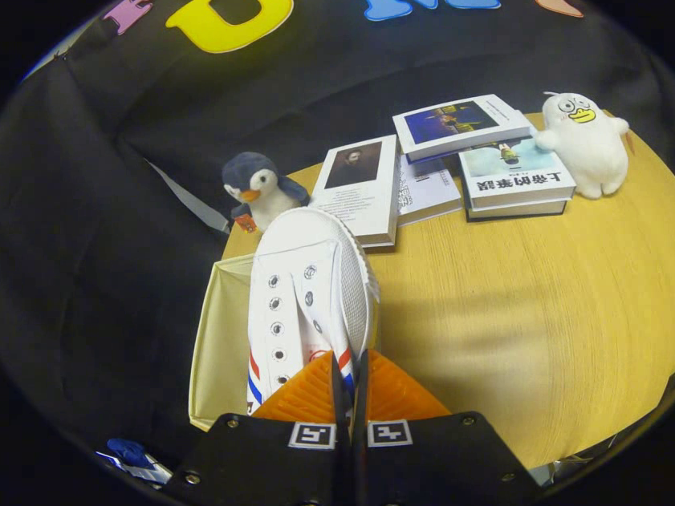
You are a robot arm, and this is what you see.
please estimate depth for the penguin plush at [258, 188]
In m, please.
0.436

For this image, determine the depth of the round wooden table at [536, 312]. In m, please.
0.271

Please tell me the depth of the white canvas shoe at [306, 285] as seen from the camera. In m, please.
0.153

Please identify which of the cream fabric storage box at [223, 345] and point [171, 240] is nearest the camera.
cream fabric storage box at [223, 345]

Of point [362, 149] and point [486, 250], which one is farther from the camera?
point [362, 149]

